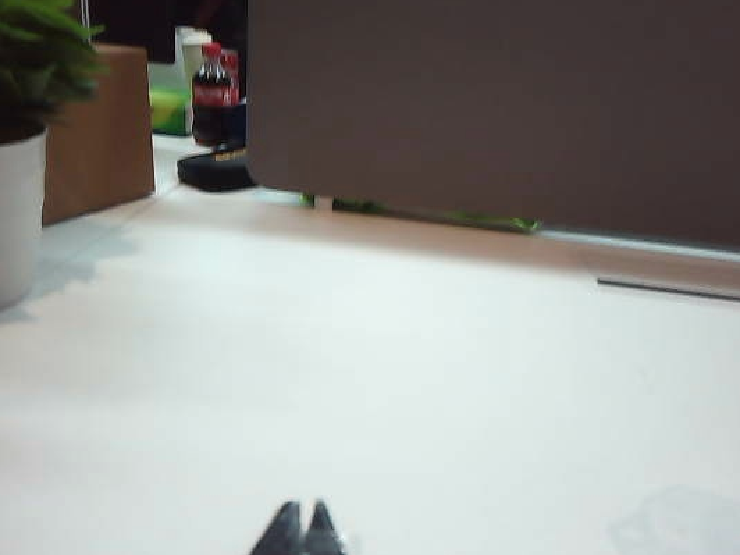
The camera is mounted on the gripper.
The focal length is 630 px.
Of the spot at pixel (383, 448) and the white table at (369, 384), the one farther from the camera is the white table at (369, 384).
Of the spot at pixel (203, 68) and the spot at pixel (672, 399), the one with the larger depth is the spot at pixel (203, 68).
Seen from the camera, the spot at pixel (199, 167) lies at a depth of 0.875 m.
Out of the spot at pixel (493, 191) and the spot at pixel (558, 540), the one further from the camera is the spot at pixel (493, 191).
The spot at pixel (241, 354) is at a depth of 0.484 m.
